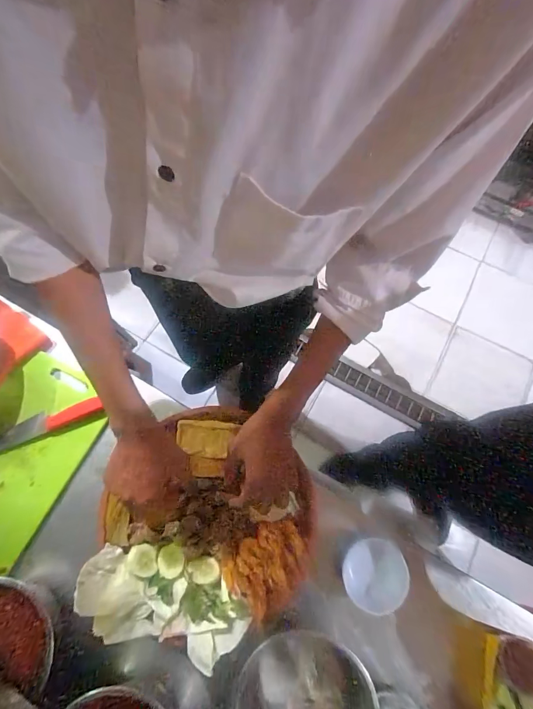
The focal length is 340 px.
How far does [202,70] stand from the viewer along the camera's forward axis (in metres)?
0.180

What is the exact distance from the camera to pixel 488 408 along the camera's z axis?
1477mm

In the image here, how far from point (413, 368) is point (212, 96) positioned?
5.086 feet

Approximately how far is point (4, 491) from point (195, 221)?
1.830 feet

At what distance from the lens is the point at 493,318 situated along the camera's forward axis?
62.69 inches

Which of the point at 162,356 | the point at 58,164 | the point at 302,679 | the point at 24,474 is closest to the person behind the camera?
the point at 58,164

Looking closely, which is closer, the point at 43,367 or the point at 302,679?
the point at 302,679

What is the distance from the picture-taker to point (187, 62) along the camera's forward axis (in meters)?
0.178

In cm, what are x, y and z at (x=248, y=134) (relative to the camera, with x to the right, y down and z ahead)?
(-1.1, -13.8, 21.0)

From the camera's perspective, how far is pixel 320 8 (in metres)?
0.154

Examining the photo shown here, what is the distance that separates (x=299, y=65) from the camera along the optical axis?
174 mm

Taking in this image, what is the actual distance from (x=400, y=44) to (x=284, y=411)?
15.15 inches

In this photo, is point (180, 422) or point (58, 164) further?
point (180, 422)

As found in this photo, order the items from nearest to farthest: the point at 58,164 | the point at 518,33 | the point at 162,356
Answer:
the point at 518,33 < the point at 58,164 < the point at 162,356

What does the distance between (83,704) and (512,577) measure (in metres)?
1.741

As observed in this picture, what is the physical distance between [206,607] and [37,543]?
0.944 ft

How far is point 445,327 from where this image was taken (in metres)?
1.582

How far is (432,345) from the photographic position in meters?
1.570

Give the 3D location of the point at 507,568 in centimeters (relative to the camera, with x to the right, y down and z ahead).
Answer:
(107.3, 95.0, 146.4)

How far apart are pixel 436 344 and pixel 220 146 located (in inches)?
62.77

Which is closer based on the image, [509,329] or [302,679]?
[302,679]

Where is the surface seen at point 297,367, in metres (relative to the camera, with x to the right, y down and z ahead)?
(0.044, 0.017, 0.464)

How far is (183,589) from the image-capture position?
479 millimetres
